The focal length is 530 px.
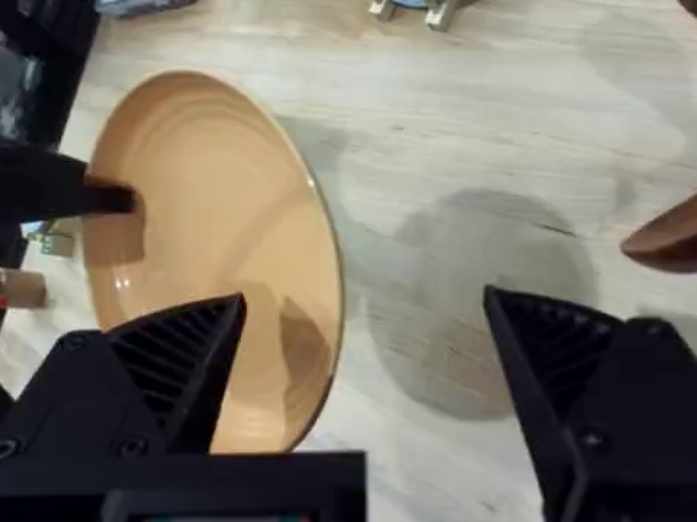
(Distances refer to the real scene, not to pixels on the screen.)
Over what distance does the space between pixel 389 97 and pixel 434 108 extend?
0.052 m

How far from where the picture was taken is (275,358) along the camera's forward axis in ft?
0.755

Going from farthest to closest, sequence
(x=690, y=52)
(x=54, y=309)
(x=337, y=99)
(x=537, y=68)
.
(x=54, y=309)
(x=337, y=99)
(x=537, y=68)
(x=690, y=52)

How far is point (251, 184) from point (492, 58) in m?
0.302

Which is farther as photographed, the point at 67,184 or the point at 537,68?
the point at 537,68

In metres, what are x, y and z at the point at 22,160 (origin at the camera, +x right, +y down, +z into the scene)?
(-0.142, -0.044, 0.234)

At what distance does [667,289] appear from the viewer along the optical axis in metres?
0.346

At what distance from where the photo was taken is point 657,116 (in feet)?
1.201

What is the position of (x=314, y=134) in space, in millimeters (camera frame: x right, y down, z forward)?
(-35, -133, 551)

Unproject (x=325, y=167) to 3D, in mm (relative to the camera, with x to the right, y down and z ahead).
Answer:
(-23, -95, 535)

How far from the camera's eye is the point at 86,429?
0.128 metres

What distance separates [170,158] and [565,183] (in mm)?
283

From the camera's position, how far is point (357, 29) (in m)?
0.541

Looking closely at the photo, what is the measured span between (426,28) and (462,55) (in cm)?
5.4

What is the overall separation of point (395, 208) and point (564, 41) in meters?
0.191

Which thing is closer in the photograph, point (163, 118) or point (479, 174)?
point (163, 118)

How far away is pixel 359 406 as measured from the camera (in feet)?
1.536

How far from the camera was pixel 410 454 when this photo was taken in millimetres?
434

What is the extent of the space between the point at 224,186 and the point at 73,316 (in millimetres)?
624

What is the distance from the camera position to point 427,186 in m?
0.464

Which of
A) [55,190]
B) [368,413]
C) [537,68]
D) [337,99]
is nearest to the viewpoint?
[55,190]

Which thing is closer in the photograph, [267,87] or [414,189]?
[414,189]

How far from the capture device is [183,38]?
720 millimetres
